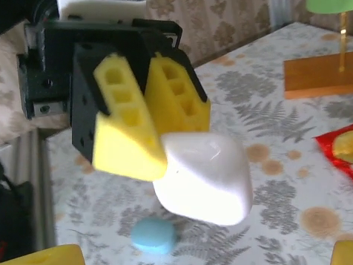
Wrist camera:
> Please report the distance between the fingertips and the blue blob at <152, 235>.
[A] 14.0 cm
[B] 27.9 cm
B
